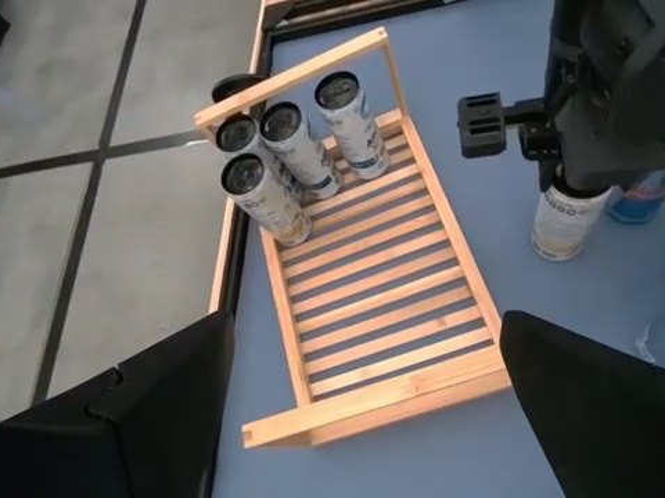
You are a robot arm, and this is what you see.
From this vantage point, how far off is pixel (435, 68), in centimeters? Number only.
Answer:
68.6
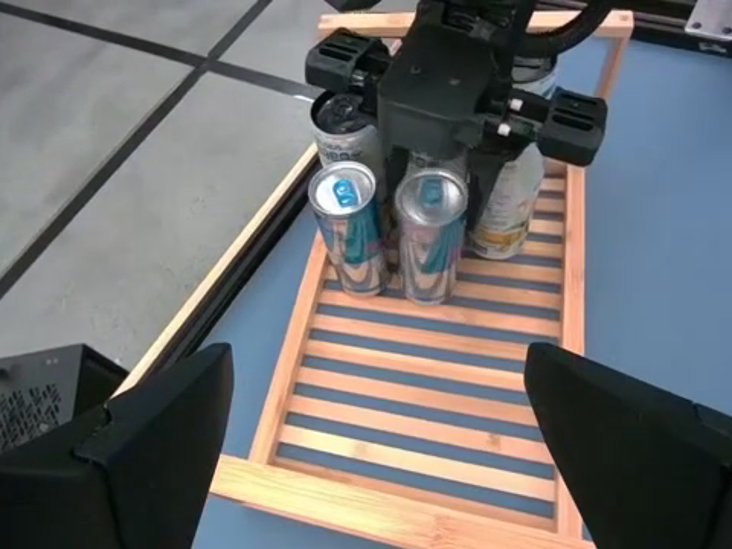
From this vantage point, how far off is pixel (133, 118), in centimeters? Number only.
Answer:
200.3
